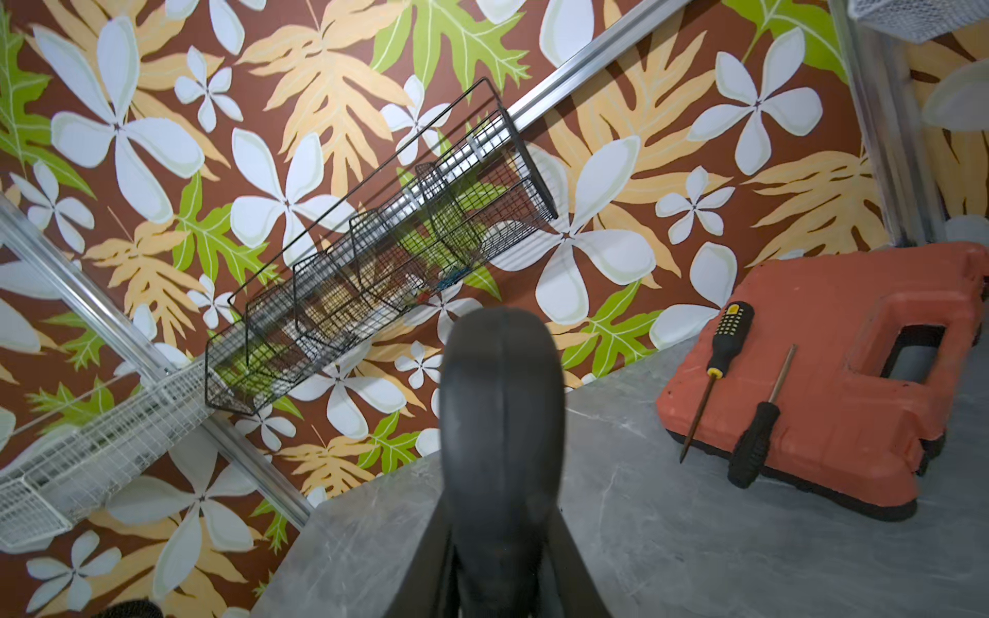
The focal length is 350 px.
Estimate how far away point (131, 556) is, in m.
0.584
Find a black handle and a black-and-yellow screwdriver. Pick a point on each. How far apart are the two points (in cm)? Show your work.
Black handle: pixel (750, 453), depth ≈ 27.4 cm
Black-and-yellow screwdriver: pixel (736, 320), depth ≈ 37.7 cm
Difference across the image ≈ 11.3 cm
Depth difference = 37.7 - 27.4 = 10.3 cm
Total distance = √(difference across the image² + depth difference²) = √(11.3² + 10.3²) = 15.3 cm
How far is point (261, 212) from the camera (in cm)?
56.6
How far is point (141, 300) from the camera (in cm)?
67.3
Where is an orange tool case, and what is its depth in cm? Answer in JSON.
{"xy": [860, 426], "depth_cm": 25.5}
